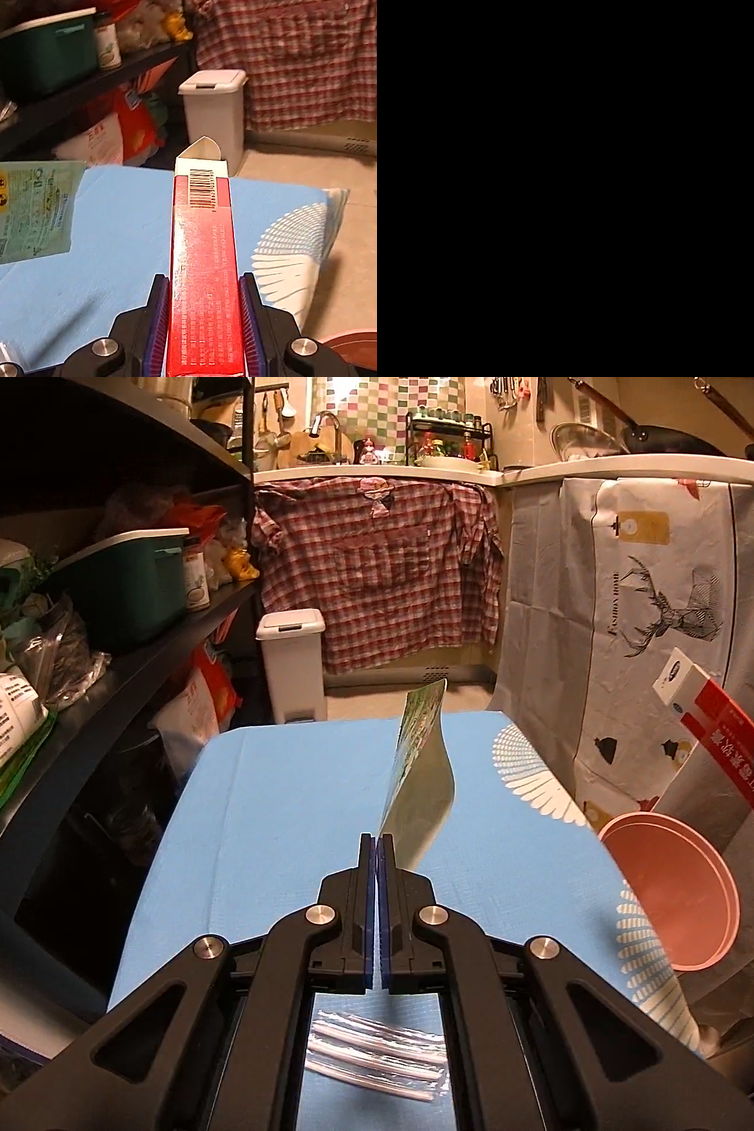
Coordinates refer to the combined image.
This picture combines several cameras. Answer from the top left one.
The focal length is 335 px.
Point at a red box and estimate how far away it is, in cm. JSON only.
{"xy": [204, 272], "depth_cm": 12.1}
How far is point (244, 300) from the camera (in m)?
0.107
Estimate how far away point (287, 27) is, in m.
1.016
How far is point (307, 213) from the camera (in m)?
0.485
